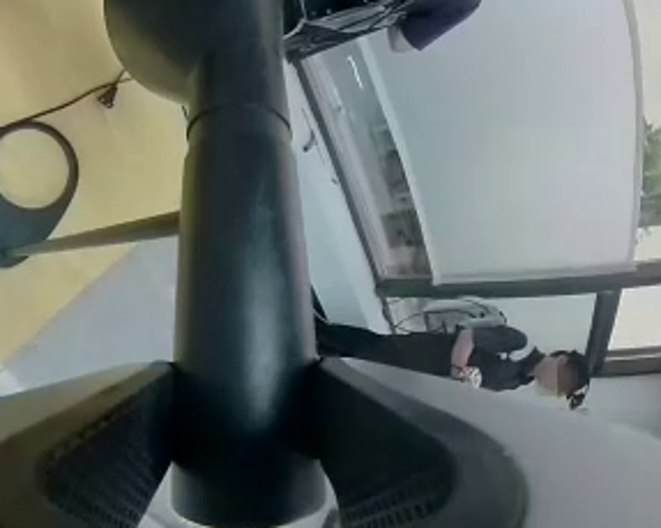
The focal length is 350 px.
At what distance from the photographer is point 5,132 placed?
0.322 metres

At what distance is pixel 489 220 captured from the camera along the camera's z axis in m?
2.028

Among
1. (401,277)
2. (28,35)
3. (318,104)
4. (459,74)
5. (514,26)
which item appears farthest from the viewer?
(401,277)

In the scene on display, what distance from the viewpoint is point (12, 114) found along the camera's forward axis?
0.328 m

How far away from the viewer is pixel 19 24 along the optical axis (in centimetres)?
30.6

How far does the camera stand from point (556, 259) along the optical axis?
205.4cm

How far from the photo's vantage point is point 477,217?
6.715 feet

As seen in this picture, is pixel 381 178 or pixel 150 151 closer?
pixel 150 151

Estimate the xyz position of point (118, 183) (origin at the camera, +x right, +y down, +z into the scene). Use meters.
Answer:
(-0.349, -0.126, 0.494)

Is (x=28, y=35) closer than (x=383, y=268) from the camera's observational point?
Yes

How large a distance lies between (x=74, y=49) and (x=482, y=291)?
240.0cm

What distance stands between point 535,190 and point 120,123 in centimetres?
198.8

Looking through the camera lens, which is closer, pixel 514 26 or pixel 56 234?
pixel 56 234

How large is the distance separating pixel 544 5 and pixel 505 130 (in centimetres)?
61.4

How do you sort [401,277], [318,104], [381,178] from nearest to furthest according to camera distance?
[318,104]
[381,178]
[401,277]

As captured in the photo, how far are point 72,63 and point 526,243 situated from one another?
7.547 ft

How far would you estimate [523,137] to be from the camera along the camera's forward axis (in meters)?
1.644

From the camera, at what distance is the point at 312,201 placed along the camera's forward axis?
1948mm

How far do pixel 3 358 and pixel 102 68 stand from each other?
499 millimetres

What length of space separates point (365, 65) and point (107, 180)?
1.568 m

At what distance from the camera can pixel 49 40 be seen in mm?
355

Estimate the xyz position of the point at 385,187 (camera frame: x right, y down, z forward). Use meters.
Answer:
(0.345, -0.452, 2.117)

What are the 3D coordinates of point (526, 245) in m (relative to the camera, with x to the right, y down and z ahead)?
(1.175, -0.077, 2.060)
